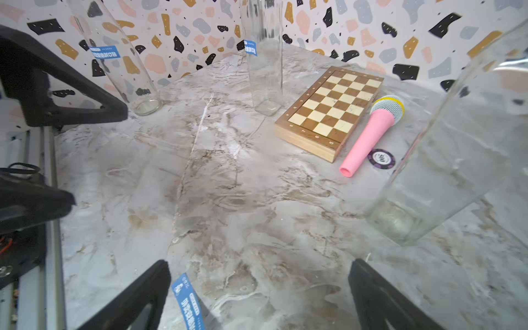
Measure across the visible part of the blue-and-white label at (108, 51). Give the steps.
Physical size ≈ 5.0 cm
Endpoints: (92, 53), (118, 51)
Apparent size = √((118 - 92)² + (53 - 51)²) = 26 px
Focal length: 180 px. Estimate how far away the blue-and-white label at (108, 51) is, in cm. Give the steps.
Distance = focal length × physical size / apparent size = 180 × 5.0 / 26 = 34.6 cm
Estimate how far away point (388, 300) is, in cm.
6.8
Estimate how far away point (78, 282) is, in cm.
24.0
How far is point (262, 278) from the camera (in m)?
0.220
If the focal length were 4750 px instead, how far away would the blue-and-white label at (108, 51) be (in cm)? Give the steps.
Distance = focal length × physical size / apparent size = 4750 × 5.0 / 26 = 913.5 cm
